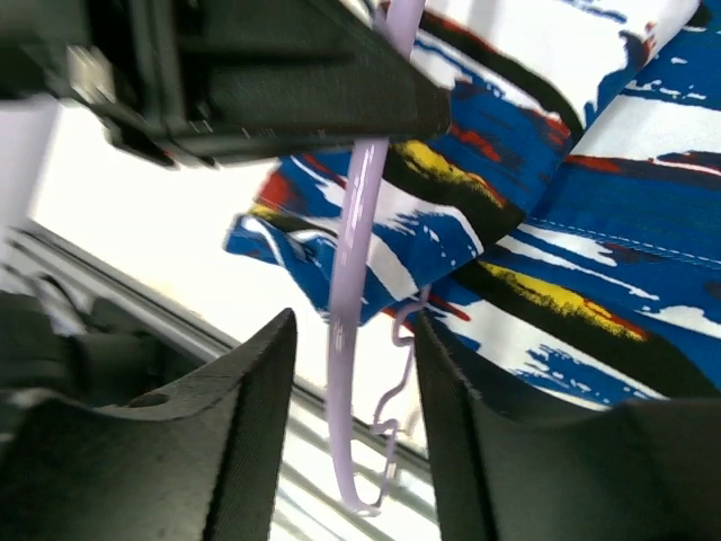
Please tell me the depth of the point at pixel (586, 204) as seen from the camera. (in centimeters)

~20.2 centimeters.

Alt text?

A black gripper holding a lilac plastic hanger beside a blue, white, black and yellow patterned cloth.

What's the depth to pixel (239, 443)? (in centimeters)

~8.2 centimeters.

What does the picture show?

Dark gripper fingers hold a pale purple clothes hanger near colourfully patterned fabric lying on a white surface.

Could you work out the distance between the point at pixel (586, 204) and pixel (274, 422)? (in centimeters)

~16.8 centimeters.

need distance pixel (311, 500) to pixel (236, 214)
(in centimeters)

~21.0 centimeters.

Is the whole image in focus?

No, the left side is blurry.

